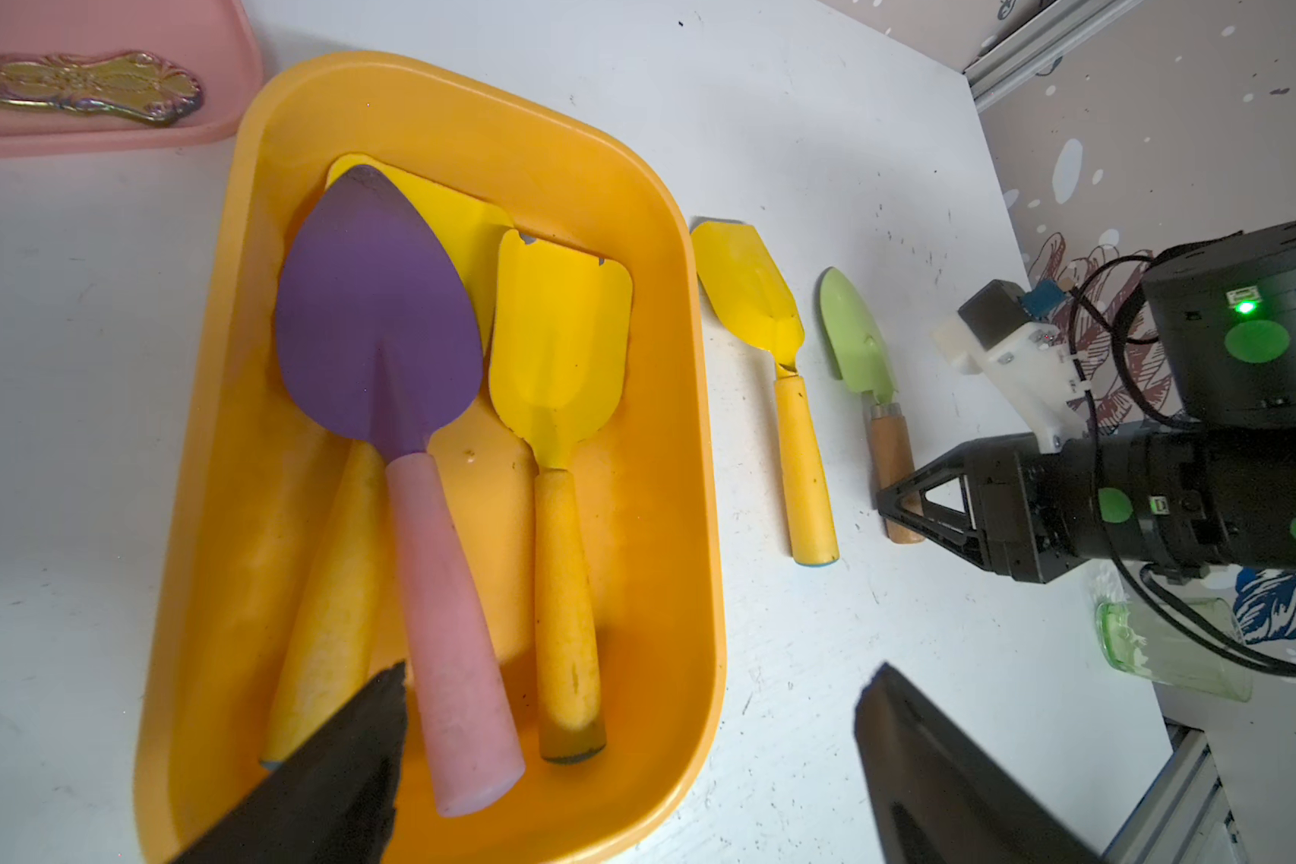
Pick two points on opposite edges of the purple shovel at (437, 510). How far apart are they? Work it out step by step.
Real size: about 18.7 cm
Edge pixels: (324, 195), (516, 731)
Size in the image = sqrt((516 - 324)^2 + (731 - 195)^2) = 569 px
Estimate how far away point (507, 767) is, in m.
0.15
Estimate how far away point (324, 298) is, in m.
0.18
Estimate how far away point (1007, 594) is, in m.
0.41
